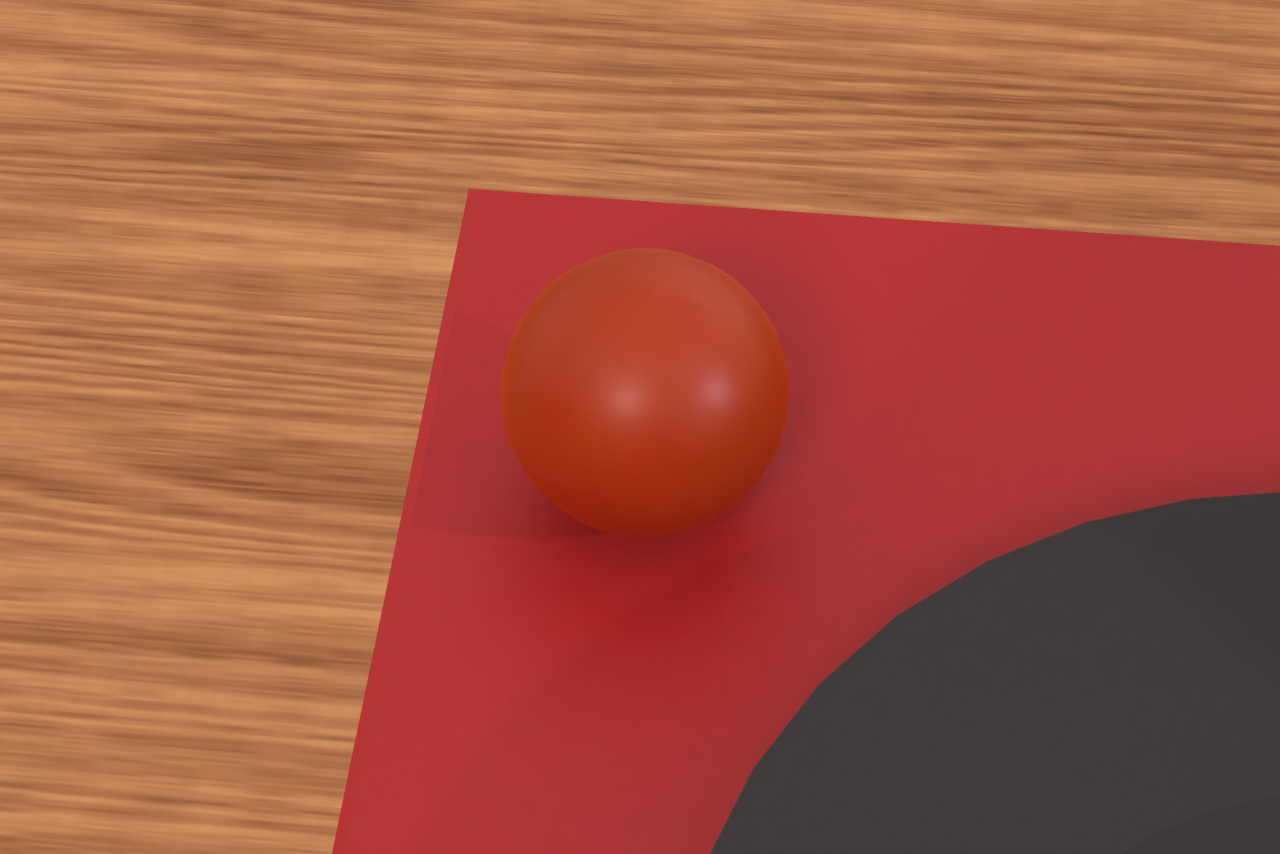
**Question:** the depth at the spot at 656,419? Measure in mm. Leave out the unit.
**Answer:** 325

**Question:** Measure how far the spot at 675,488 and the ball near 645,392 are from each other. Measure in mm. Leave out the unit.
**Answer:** 14

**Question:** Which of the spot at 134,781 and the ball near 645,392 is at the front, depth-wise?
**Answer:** ball near 645,392

